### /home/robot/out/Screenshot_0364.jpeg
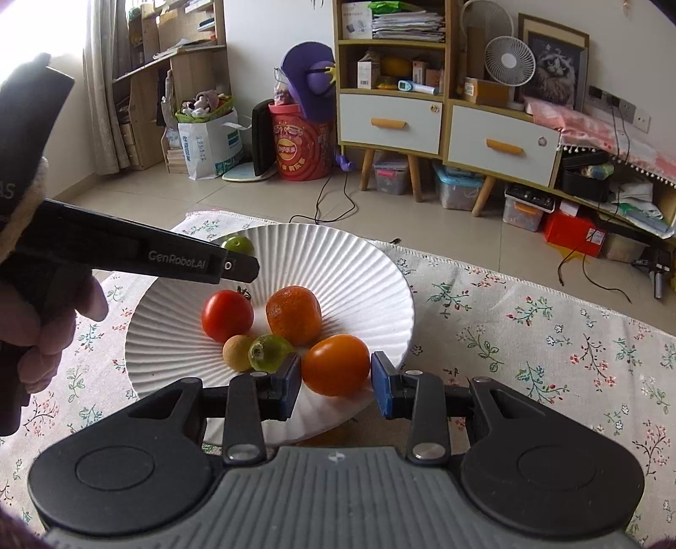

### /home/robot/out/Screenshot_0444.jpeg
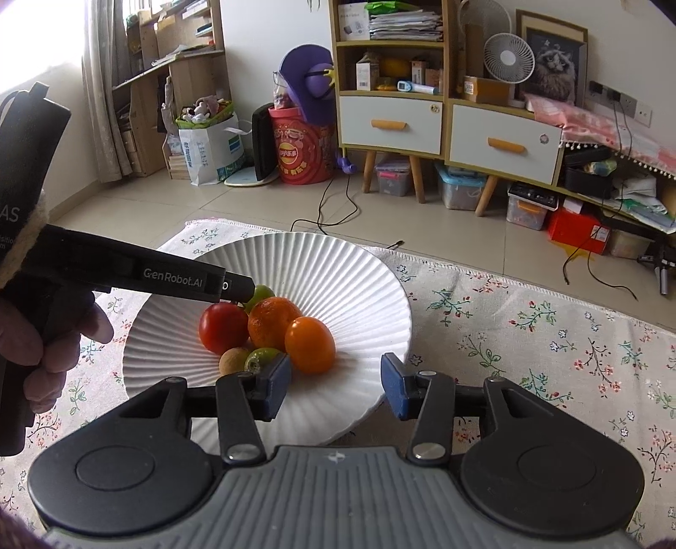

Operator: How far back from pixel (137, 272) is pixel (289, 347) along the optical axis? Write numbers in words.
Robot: Eight centimetres
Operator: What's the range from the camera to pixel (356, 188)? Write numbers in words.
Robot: One hundred twenty centimetres
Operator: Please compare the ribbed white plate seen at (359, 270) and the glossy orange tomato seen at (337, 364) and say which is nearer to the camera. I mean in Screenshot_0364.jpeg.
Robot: The glossy orange tomato
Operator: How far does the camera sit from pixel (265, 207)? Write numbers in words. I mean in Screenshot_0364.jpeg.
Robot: One hundred thirteen centimetres
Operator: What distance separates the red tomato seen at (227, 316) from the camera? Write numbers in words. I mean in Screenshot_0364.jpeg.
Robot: Twenty-one centimetres
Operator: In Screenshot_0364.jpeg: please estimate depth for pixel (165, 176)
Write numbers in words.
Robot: One hundred fifty-three centimetres
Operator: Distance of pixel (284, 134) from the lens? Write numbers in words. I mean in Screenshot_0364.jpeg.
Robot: One hundred seventeen centimetres
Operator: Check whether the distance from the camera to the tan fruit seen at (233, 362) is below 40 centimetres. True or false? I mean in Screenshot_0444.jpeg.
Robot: True
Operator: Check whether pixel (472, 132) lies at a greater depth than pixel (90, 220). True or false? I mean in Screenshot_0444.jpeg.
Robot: False
